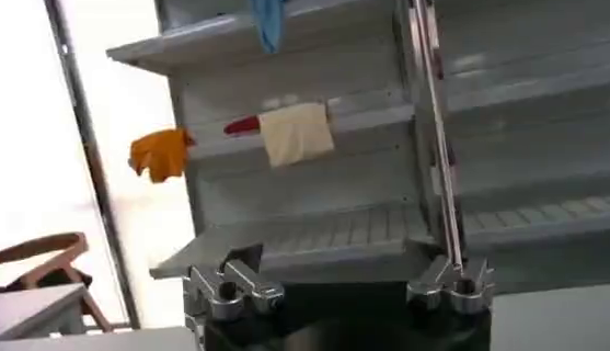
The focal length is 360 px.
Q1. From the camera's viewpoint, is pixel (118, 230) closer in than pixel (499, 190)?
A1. no

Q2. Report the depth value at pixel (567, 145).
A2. 1.21 m

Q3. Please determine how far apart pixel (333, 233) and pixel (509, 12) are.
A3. 0.97 m

